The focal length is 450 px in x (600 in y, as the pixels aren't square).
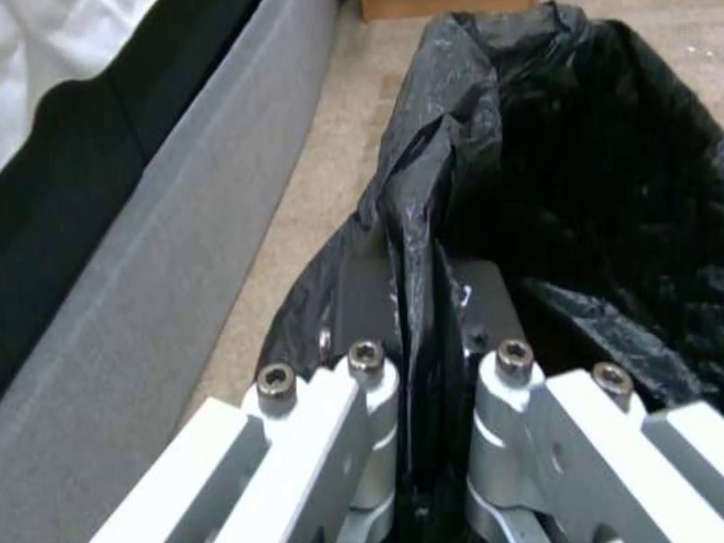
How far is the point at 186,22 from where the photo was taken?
1.813ft

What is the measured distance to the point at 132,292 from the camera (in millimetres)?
448

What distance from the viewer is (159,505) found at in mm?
67

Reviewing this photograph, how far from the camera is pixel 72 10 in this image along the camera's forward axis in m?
0.341

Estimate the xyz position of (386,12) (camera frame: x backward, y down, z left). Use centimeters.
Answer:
(-105.5, -46.0, -5.9)

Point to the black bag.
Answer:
(610, 188)

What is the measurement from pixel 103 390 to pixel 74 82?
8.29 inches

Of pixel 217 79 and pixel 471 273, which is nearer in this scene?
pixel 471 273

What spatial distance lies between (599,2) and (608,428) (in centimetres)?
111.2

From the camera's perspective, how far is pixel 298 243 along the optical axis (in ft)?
2.248

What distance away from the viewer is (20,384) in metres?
0.360

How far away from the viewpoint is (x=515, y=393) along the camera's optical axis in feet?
0.282

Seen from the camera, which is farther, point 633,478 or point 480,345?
point 480,345

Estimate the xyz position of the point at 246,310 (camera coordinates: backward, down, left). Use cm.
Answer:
(-62.5, 4.0, 15.8)

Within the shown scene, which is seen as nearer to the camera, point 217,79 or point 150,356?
point 150,356

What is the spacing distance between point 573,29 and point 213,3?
0.565 metres

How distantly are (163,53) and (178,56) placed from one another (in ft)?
0.089

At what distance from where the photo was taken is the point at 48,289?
38.6 centimetres
